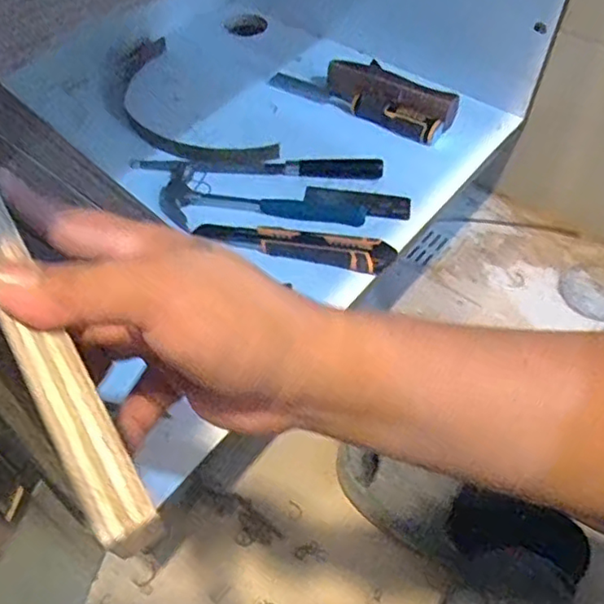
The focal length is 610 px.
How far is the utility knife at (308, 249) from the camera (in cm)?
71.9
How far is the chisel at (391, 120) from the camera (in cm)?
89.0
